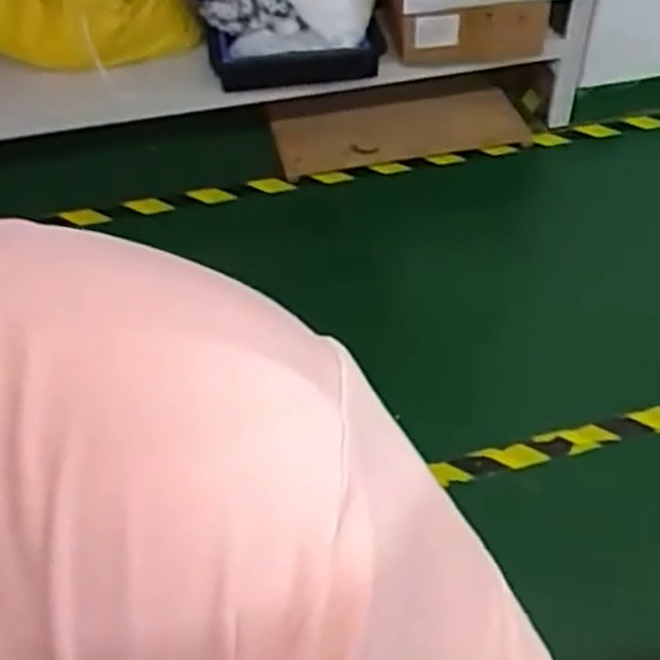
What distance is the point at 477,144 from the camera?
1861mm

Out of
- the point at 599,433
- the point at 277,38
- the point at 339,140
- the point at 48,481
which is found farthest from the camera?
the point at 339,140

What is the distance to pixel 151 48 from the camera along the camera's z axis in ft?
5.42

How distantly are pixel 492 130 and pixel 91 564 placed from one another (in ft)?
6.05

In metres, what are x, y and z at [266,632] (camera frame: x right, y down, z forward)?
(-0.014, 0.067, 0.184)

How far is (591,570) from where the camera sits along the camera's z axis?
1.31 meters

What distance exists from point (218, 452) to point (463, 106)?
1.90m

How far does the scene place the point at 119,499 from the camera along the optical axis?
6.94 inches

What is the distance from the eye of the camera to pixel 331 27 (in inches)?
63.22

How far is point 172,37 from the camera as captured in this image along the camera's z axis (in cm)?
163.9

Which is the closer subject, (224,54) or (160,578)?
(160,578)

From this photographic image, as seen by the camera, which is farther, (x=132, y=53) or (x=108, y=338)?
(x=132, y=53)

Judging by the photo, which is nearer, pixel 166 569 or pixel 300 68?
pixel 166 569

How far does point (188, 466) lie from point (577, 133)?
6.285ft

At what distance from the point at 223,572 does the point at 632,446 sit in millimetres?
1289

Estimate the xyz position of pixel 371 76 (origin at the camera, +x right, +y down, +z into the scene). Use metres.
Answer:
(0.088, -0.535, 1.680)

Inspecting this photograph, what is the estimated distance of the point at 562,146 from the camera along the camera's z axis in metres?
1.89

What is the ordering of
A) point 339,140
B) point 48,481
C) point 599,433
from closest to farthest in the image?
point 48,481 → point 599,433 → point 339,140

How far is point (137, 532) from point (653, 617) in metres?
1.27

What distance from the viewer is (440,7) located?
1.57 m

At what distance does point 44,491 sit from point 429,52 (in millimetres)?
1620

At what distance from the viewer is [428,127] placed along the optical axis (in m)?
1.89

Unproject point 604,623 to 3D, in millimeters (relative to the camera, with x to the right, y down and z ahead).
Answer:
(433, 463, 1279)
